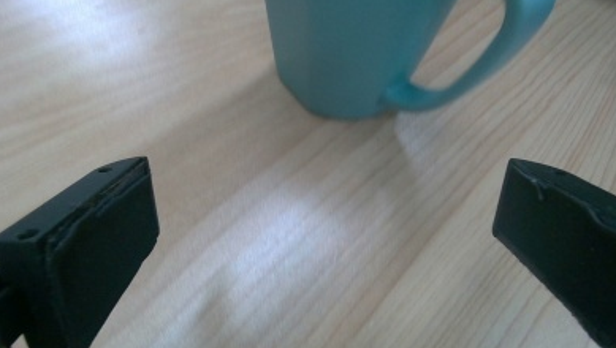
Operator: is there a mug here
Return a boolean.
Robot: true
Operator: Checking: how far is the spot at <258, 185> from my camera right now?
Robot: The depth is 15.7 cm.
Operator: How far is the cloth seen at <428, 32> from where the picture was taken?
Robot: The camera can't see the cloth from here.
